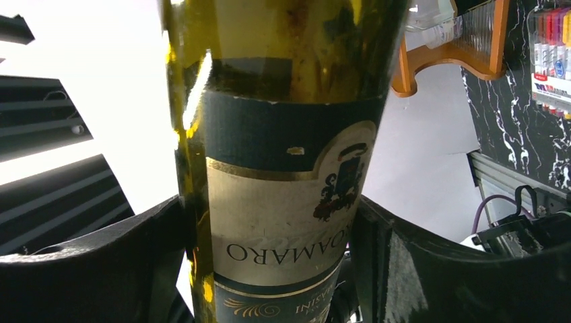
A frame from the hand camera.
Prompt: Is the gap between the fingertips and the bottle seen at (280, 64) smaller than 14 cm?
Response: yes

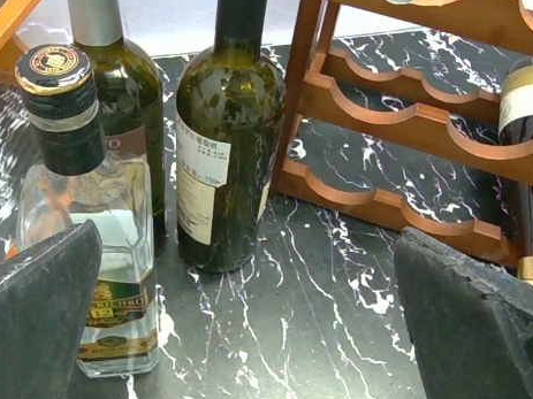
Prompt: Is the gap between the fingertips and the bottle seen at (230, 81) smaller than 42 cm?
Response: yes

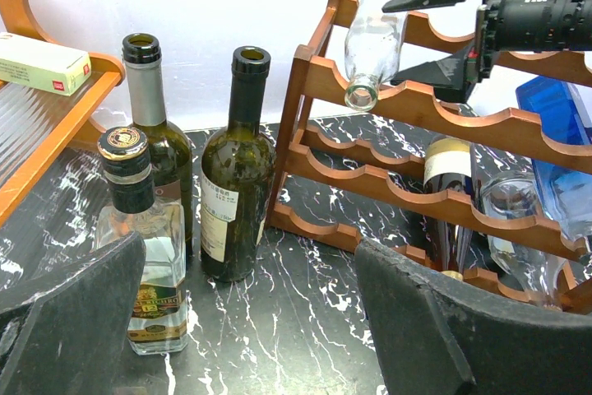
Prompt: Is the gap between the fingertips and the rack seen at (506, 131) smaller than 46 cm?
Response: yes

